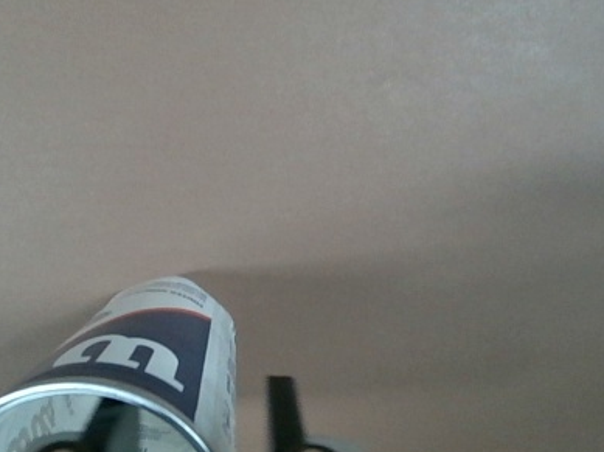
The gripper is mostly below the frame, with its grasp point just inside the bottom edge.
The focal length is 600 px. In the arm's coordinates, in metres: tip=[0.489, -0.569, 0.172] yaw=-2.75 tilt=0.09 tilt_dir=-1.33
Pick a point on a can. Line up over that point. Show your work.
Can: at (157, 353)
Where the gripper would land: (201, 433)
Gap right in the image ~ -0.012 m
Gap up in the image ~ 0.020 m
Image right, in the arm's axes = (cos(yaw), sin(yaw)) = (cos(-2.75), sin(-2.75)) = (-0.924, -0.382)
Image up, in the arm's axes = (-sin(yaw), cos(yaw)) = (0.382, -0.924)
Move = gap right * image right + gap up * image up = -0.012 * (-0.924, -0.382) + 0.020 * (0.382, -0.924) = (0.019, -0.014) m
Target = tip + move = (0.489, -0.569) + (0.019, -0.014) = (0.508, -0.583) m
Distance to move = sqrt(0.019**2 + (-0.014)**2) = 0.024 m
Lined up before the move (within 0.02 m)? 0.024 >= 0.02, so no
